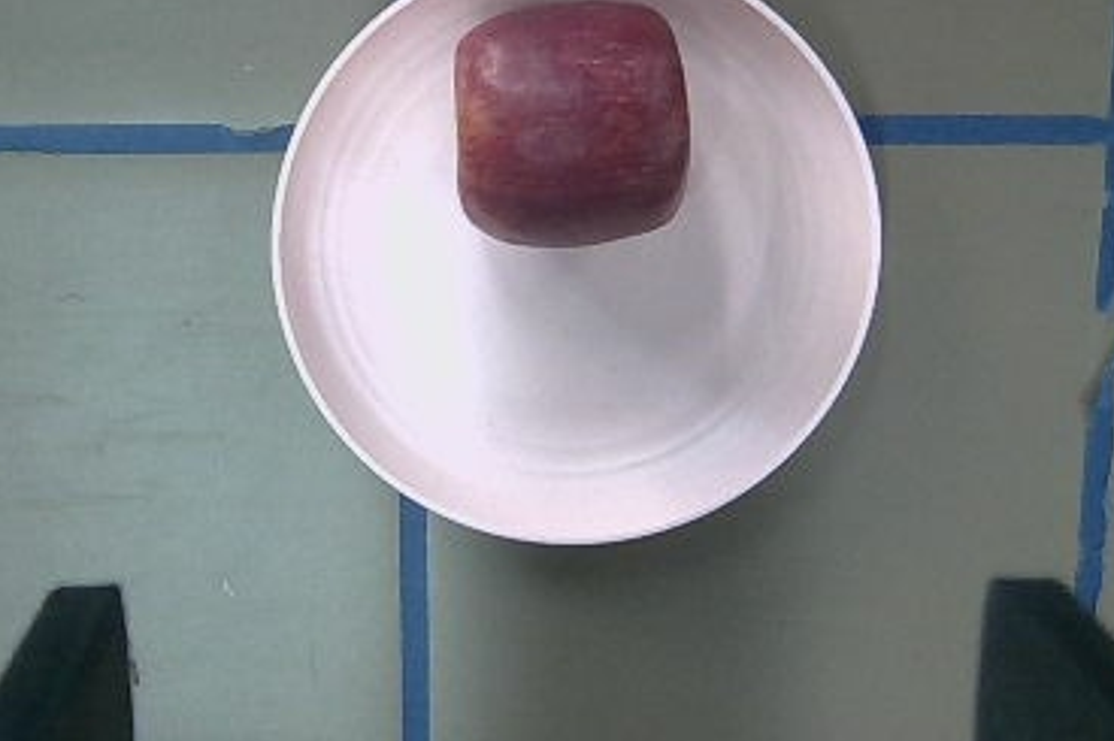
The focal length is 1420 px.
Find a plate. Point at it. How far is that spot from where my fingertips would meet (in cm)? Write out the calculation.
Where the fingertips would meet: pixel (550, 620), depth ≈ 15.9 cm
Plate: pixel (576, 406), depth ≈ 48.7 cm
Forward = object depth - fingertip depth = 48.7 - 15.9 = 32.8 cm
Right of the fingertips ≈ 3.3 cm
Down from the fingertips ≈ 0.6 cm
Distance = √(forward² + right² + down²) = √(32.8² + 3.3² + 0.6²) = 33.0 cm
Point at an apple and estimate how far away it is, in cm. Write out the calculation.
Location: (573, 119)
Edges: (572, 1), (572, 246)
Size in the image = 246 - 1 = 245 px
True size ≈ 7.2 cm
Depth = focal length · true size / size in the image = 1420 · 7.2 / 245 = 41.7 cm
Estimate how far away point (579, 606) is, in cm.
50.6
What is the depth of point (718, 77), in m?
0.466
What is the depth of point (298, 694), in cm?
51.3
